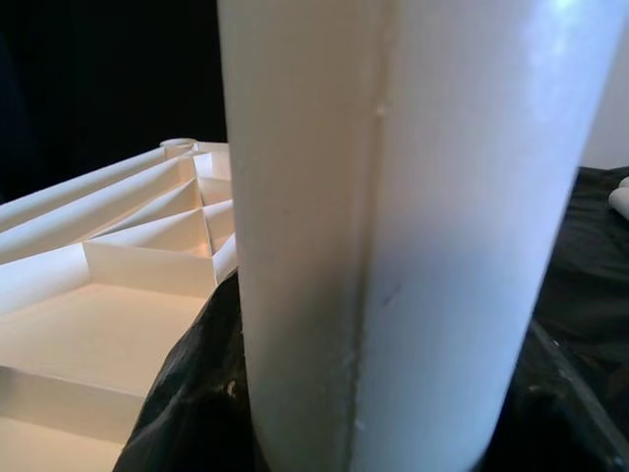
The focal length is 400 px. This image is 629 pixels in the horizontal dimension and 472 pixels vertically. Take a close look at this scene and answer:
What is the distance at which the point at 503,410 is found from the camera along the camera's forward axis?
0.058 meters

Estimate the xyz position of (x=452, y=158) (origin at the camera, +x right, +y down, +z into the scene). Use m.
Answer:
(0.016, -0.008, 0.046)

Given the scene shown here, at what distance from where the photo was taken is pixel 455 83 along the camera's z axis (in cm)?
4.3

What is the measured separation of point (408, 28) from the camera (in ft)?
0.132

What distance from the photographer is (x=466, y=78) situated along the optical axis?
0.142 ft

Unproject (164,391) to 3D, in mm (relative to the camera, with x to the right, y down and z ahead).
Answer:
(-23, 25, 59)

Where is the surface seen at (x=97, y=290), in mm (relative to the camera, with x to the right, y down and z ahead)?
(-141, 40, 255)

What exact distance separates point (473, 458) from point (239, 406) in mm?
35

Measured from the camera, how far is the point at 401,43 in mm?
41

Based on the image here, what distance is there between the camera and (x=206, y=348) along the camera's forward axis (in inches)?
2.50

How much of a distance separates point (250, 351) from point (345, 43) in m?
0.044

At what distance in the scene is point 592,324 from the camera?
22.5 centimetres

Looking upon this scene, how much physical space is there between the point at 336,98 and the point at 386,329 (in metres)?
0.031

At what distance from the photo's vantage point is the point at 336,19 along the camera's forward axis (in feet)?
0.131

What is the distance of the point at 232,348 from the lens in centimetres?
6.4
